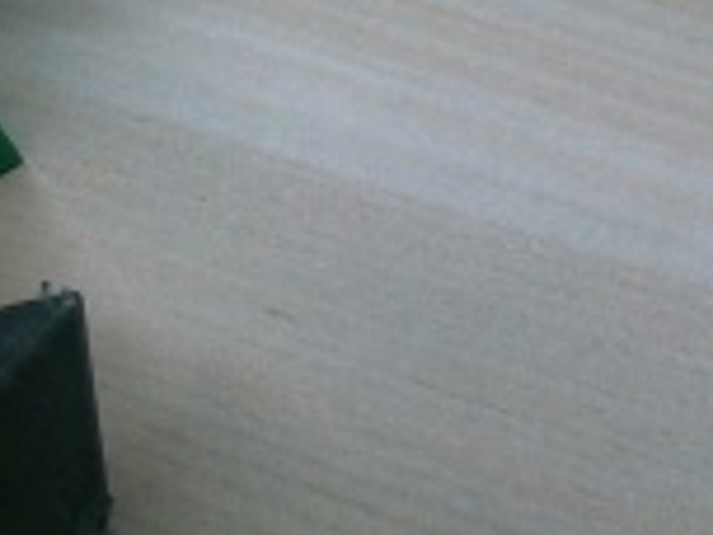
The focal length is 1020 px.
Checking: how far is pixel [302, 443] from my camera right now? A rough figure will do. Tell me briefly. Around 4 in.
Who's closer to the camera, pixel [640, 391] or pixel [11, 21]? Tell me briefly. pixel [640, 391]
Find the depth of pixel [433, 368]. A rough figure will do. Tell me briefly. I'd estimate 4 in.
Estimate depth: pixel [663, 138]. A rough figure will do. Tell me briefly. About 4 in.
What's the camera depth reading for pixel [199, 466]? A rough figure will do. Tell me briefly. 4 in.
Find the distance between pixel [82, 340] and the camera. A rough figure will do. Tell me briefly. It's 3 in away.
